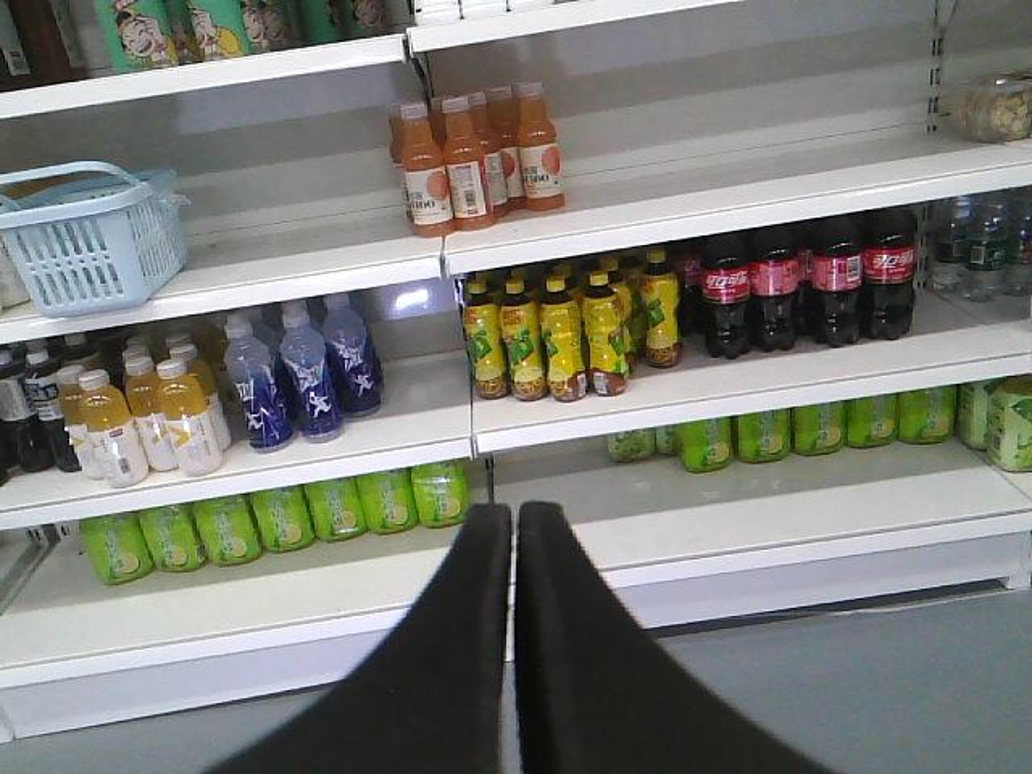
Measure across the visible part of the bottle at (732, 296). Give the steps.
Actual size ≈ 7.3 cm
Endpoints: (703, 296), (749, 296)
Size in pixels = 749 - 703 = 46 px
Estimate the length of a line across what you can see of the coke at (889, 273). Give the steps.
Actual size ≈ 7.8 cm
Endpoints: (864, 272), (914, 274)
Size in pixels = √((914 - 864)² + (274 - 272)²) = 50 px
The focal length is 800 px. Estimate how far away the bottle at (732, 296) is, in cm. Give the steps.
Distance from the camera = focal length × actual size / size in pixels = 800 × 7.3 / 46 = 127.0 cm
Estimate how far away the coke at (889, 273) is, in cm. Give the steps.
Distance from the camera = focal length × actual size / size in pixels = 800 × 7.8 / 50 = 124.8 cm
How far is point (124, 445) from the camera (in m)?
1.239
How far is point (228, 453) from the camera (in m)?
1.319
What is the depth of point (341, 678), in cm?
136.2
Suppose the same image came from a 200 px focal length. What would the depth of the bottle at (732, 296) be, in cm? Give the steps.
Distance from the camera = focal length × actual size / size in pixels = 200 × 7.3 / 46 = 31.7 cm
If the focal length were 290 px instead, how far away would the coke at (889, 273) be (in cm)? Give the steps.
Distance from the camera = focal length × actual size / size in pixels = 290 × 7.8 / 50 = 45.2 cm
